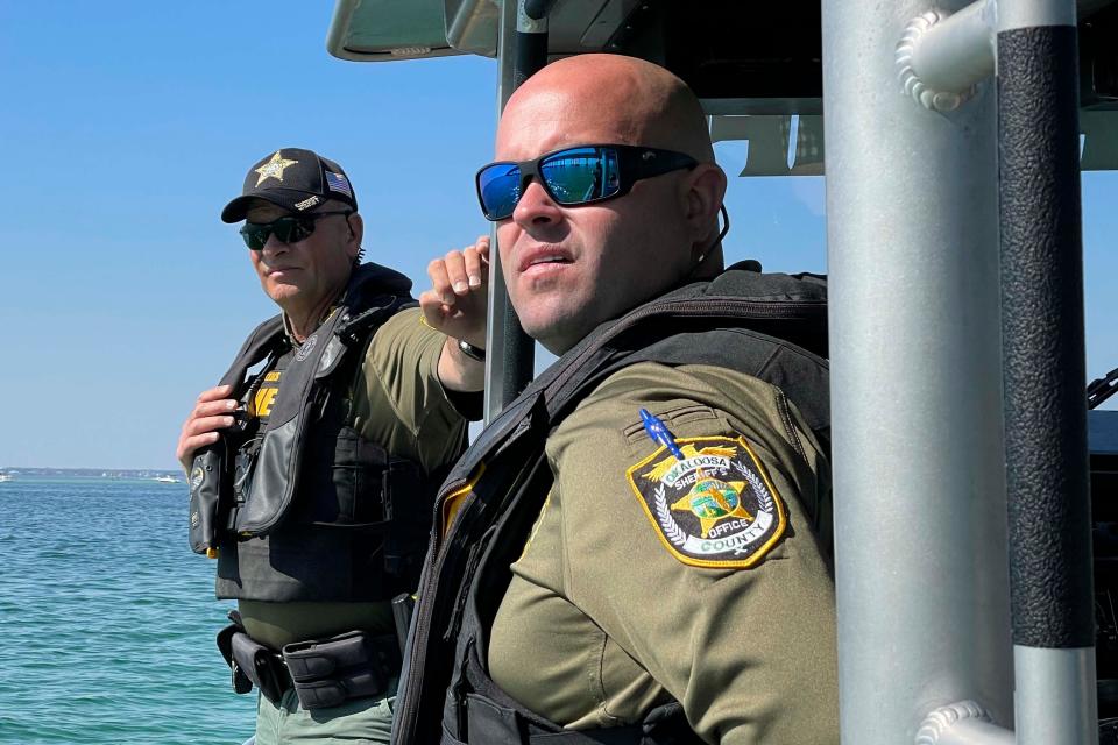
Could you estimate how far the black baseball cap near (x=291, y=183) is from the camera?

It's about 2.892 m away.

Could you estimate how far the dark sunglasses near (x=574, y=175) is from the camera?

It's about 1.686 m away.

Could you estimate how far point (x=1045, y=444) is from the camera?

It's about 1.072 m away.

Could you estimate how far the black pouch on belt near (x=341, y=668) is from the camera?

It's about 2.641 m away.

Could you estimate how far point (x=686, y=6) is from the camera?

It's about 2.057 m away.

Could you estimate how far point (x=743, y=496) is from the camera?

It's about 1.385 m away.

